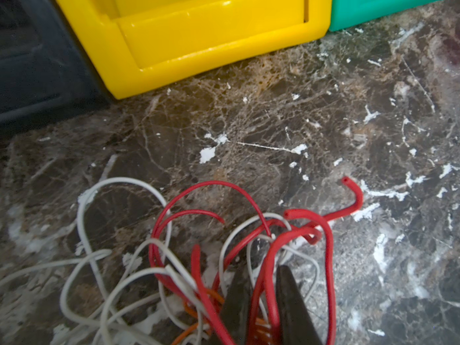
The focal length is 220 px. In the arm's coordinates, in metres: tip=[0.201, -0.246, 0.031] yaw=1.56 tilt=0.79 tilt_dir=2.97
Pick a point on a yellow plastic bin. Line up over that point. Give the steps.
Yellow plastic bin: at (166, 17)
Where the gripper would land: (262, 279)
Error right in the image ≈ -0.045 m
Error up in the image ≈ 0.101 m
Image right, in the arm's axes = (cos(yaw), sin(yaw)) = (cos(1.56), sin(1.56)) = (0.011, 1.000)
Image up, in the arm's axes = (-sin(yaw), cos(yaw)) = (-1.000, 0.011)
Move = error right × image right + error up × image up = -0.045 × (0.011, 1.000) + 0.101 × (-1.000, 0.011) = (-0.101, -0.044) m
Target = tip + move = (0.201, -0.246) + (-0.101, -0.044) = (0.100, -0.290) m
Distance to move = √((-0.101)² + (-0.044)²) = 0.110 m
Lined up already (within 0.02 m)? 0.110 ≥ 0.02, so no
